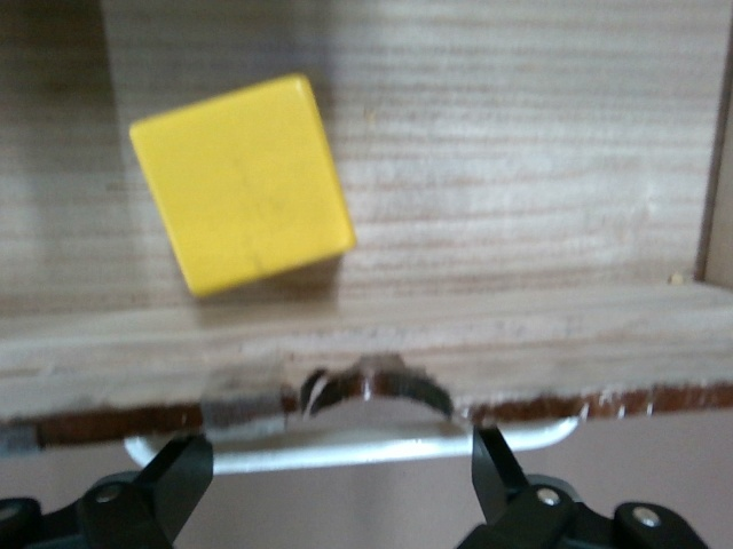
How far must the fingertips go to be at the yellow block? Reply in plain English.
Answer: The yellow block is located 10.7 cm from the end effector's fingertips.
